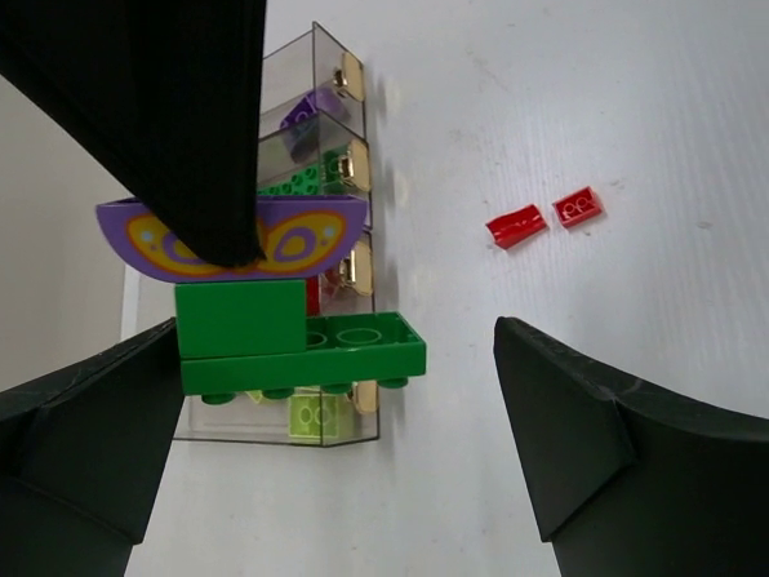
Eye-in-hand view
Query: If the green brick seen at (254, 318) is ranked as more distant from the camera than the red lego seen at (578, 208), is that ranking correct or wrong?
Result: Wrong
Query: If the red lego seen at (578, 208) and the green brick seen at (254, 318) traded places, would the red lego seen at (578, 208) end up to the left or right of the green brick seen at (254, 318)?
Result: Left
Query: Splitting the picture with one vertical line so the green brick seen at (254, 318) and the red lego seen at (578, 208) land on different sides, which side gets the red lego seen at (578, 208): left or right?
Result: Right
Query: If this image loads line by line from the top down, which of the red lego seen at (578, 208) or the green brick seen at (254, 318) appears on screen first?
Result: The red lego
